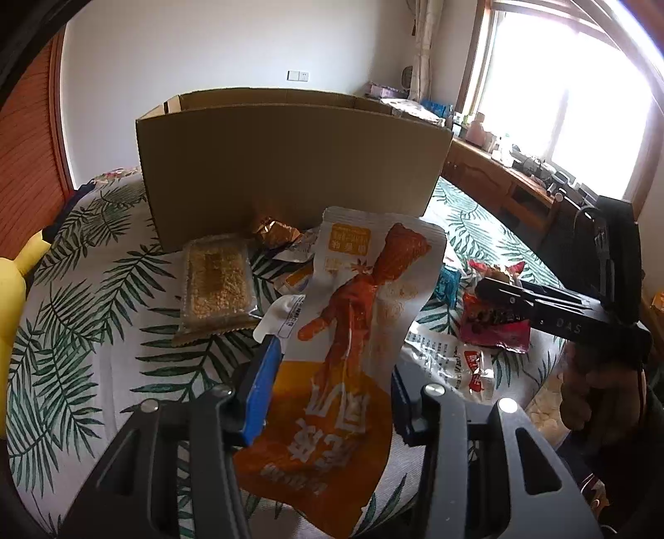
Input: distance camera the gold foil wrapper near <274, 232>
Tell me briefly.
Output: 19.7 cm or so.
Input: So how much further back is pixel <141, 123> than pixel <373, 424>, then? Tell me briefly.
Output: My estimate is 2.3 cm.
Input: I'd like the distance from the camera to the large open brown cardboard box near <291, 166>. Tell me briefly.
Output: 19.0 cm from the camera.
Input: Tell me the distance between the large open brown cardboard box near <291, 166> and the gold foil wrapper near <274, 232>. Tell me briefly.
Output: Roughly 5.6 cm in a straight line.
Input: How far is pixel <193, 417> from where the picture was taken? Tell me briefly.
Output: It's about 5.8 cm away.
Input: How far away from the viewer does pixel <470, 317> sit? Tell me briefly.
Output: I'd say 18.7 cm.
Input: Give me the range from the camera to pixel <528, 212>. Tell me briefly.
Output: Estimated at 94.1 cm.
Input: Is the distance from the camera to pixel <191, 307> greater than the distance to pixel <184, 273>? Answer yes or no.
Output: No
